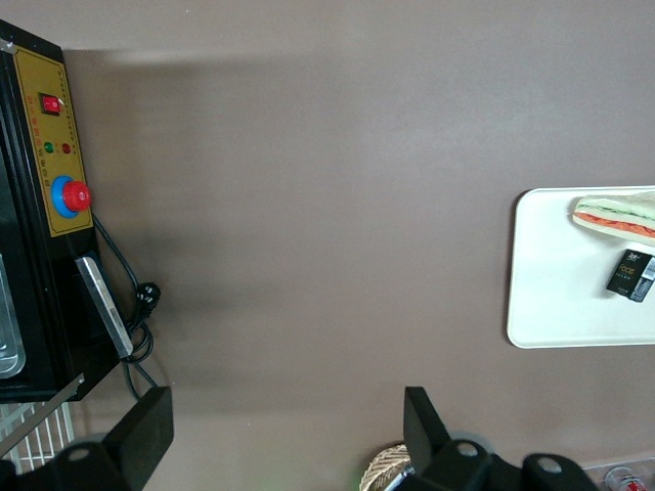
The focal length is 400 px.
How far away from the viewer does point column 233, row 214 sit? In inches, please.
Approximately 23.5 in.
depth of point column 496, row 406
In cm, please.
67.1 cm.
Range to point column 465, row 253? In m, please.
It's 0.612 m away.
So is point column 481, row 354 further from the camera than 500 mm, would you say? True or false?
True.
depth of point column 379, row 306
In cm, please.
63.0 cm, roughly.
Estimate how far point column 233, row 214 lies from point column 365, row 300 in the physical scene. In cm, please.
24.3 cm or so.
